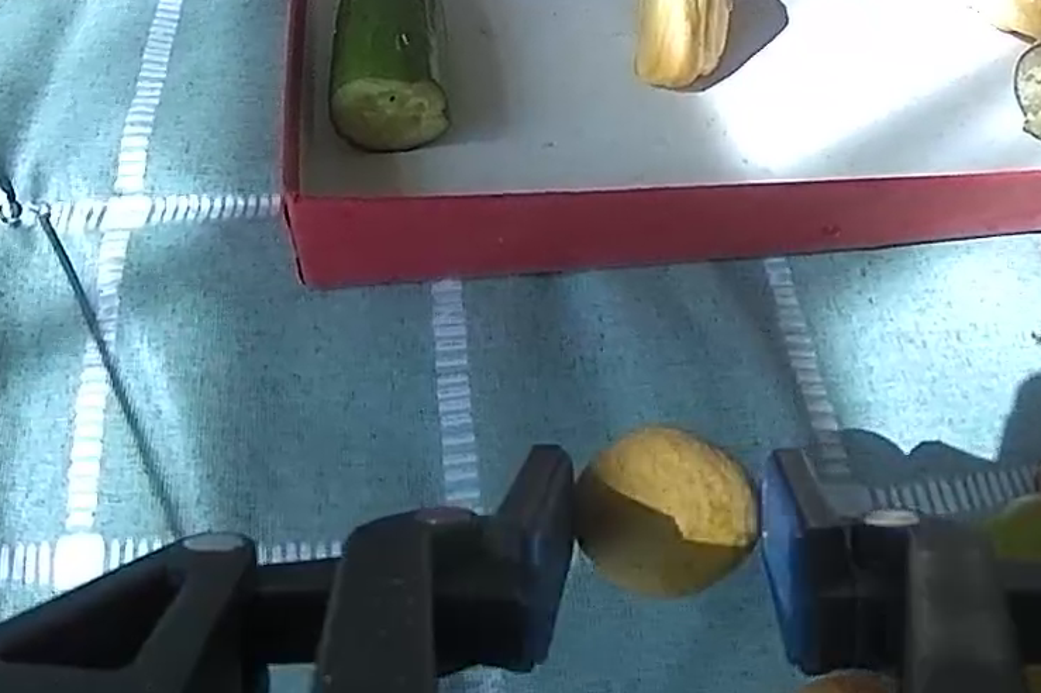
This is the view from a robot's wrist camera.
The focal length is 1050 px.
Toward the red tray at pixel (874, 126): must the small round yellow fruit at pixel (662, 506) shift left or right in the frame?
Right
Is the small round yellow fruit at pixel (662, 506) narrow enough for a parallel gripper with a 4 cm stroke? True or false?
True
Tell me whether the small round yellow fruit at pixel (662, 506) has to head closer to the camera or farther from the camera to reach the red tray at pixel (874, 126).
Farther
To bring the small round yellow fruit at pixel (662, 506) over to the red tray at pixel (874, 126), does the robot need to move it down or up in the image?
Up
